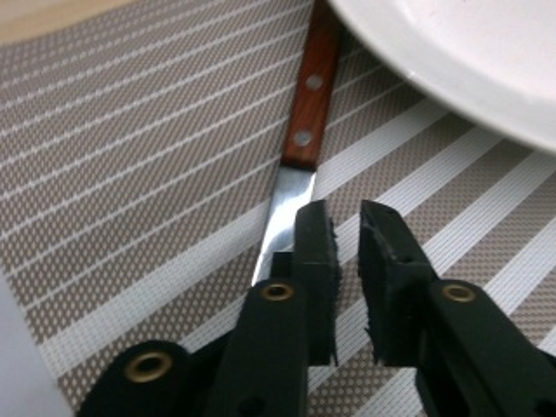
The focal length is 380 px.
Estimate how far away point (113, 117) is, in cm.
14.1
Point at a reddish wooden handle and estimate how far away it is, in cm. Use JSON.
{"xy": [306, 124], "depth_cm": 13.6}
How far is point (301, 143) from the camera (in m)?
0.13
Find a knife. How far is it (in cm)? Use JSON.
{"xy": [294, 178], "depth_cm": 13.2}
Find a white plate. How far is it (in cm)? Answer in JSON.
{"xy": [555, 68], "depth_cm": 16.3}
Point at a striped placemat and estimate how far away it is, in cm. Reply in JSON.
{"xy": [117, 117], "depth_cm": 14.1}
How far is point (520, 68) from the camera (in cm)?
16.1
